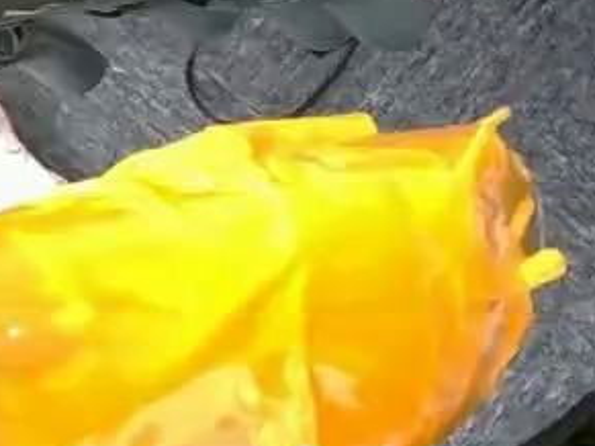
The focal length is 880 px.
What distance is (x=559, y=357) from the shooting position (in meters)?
0.644

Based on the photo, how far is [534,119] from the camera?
67.2 cm

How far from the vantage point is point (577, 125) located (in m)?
0.662

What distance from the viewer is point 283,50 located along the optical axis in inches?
30.09

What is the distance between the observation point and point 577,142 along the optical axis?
66.0 cm

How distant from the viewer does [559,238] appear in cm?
65.3

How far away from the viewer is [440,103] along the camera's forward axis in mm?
697

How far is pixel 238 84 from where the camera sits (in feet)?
2.540

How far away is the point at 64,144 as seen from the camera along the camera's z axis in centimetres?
83.2

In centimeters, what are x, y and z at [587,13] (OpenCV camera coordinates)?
(21.1, -15.4, 67.3)
